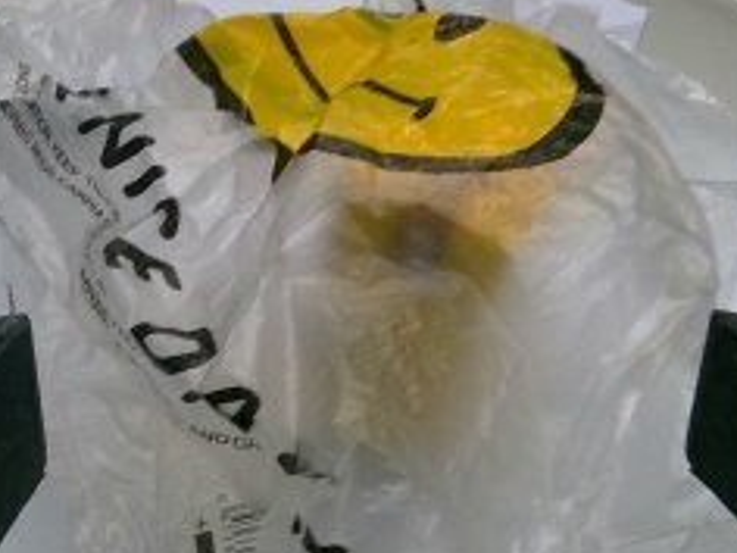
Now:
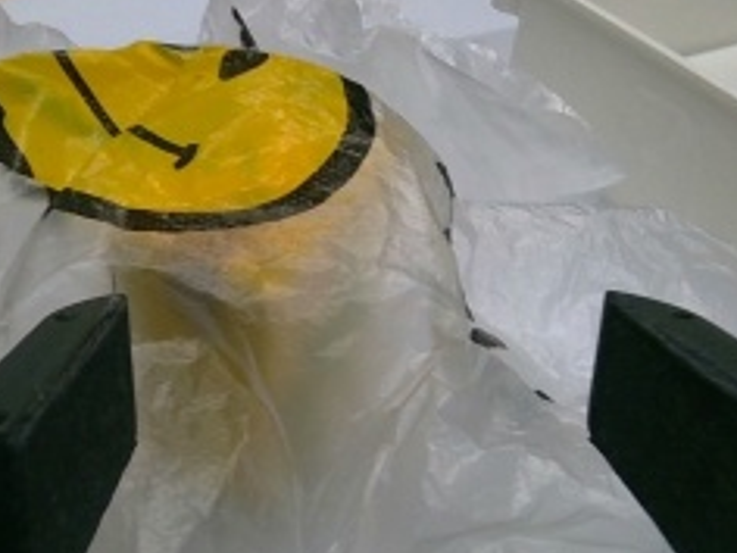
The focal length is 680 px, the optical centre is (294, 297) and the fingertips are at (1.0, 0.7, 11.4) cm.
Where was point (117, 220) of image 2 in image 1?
[377, 161]
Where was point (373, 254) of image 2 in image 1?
[630, 202]
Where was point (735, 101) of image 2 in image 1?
out of view
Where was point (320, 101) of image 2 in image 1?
[543, 63]
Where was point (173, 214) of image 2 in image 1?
[428, 158]
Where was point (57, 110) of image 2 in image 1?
[272, 69]
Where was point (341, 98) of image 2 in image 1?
[561, 61]
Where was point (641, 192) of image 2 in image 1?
out of view
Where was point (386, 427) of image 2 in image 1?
[637, 370]
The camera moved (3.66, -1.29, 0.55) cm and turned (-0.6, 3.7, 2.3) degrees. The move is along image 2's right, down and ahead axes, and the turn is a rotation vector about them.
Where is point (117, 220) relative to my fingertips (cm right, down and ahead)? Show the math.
Match in image 1: (377, 161)
Lens distortion: small
With the camera's turn undone = (377, 161) rotated by (0.6, -3.7, -2.3) degrees = (327, 152)
Shift in x = 327 − 117 = 210 px
Pixels from centre = 327 − 294 = 33 px
Depth = (focal length × move right − pixels from centre × move ahead) / shift = (680 × 3.66 − 33 × 0.55) / 210 = (2488.8 − 18.15) / 210 = 2470.65 / 210 = 11.8 cm
Right of the camera = (x − centre x) × depth / focal length = (117 − 294) × 11.8 / 680 = -3.1 cm
Down from the camera = (y − centre y) × depth / focal length = (220 − 297) × 11.8 / 680 = -1.3 cm
From the fingertips = (right, down, depth) − fingertips = (-3.1, -1.3, 11.8) − (1.0, 0.7, 11.4) = (-4.1, -2.0, 0.4) cm
Would closing now pinch that exact spot? no
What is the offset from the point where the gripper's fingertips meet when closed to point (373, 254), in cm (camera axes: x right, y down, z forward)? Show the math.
Match in image 1: (630, 202)
Lens distortion: small
With the camera's turn undone = (630, 202) rotated by (0.6, -3.7, -2.3) degrees = (573, 185)
Shift in x = 573 − 373 = 200 px
Pixels from centre = 573 − 294 = 279 px
Depth = (focal length × move right − pixels from centre × move ahead) / shift = (680 × 3.66 − 279 × 0.55) / 200 = (2488.8 − 153.45) / 200 = 2335.35 / 200 = 11.7 cm
Right of the camera = (x − centre x) × depth / focal length = (373 − 294) × 11.7 / 680 = 1.4 cm
Down from the camera = (y − centre y) × depth / focal length = (254 − 297) × 11.7 / 680 = -0.7 cm
From the fingertips = (right, down, depth) − fingertips = (1.4, -0.7, 11.7) − (1.0, 0.7, 11.4) = (0.4, -1.4, 0.3) cm
Would closing now pinch that exact spot? maybe
